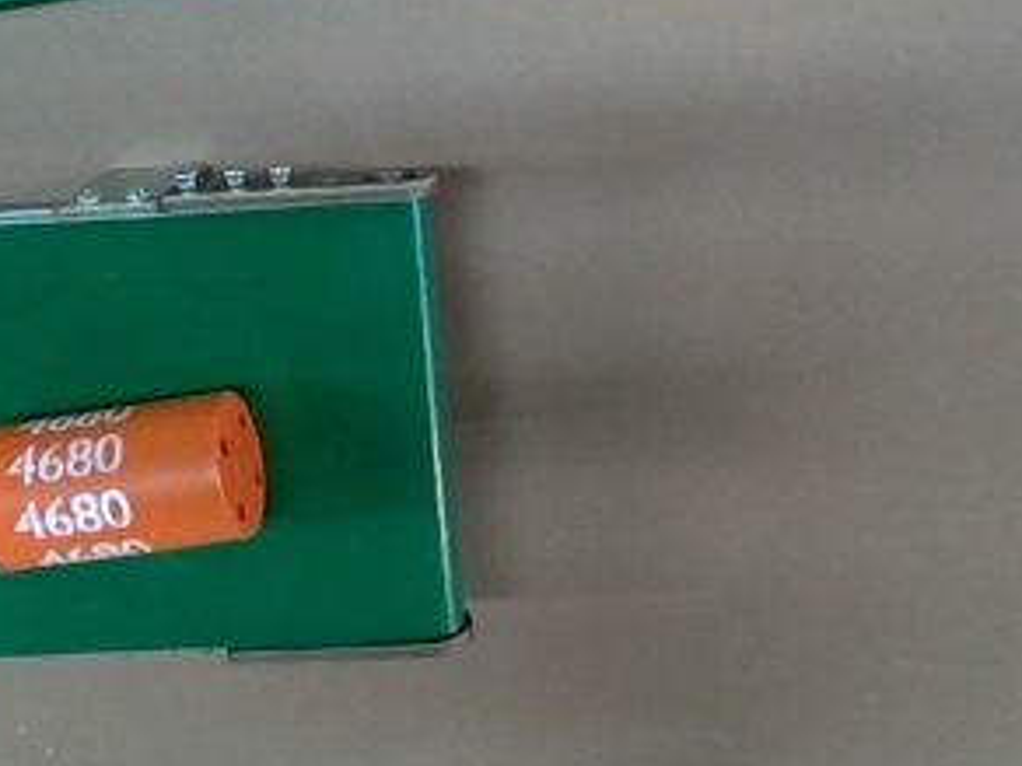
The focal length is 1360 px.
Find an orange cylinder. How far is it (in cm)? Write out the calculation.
Pixel: (117, 480)
Edges: (103, 411), (123, 553)
Size in pixels = √((123 − 103)² + (553 − 411)²) = 143 px
True size ≈ 4.4 cm
Depth = focal length × true size / size in pixels = 1360 × 4.4 / 143 = 41.8 cm
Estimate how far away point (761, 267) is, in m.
0.480
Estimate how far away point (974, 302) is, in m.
0.483
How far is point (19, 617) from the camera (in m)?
0.452
